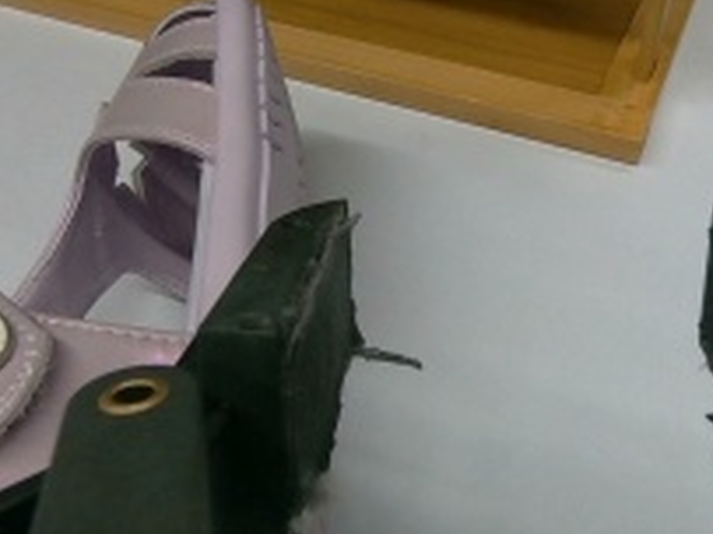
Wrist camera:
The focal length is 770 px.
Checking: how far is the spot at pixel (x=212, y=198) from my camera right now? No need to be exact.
About 15 cm

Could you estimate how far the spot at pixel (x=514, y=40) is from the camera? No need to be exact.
About 28 cm

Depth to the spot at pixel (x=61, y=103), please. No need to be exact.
About 28 cm

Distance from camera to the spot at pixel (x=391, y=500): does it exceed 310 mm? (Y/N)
N

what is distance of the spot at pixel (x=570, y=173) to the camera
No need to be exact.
About 24 cm

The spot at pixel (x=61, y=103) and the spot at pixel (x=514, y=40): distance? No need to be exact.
About 17 cm

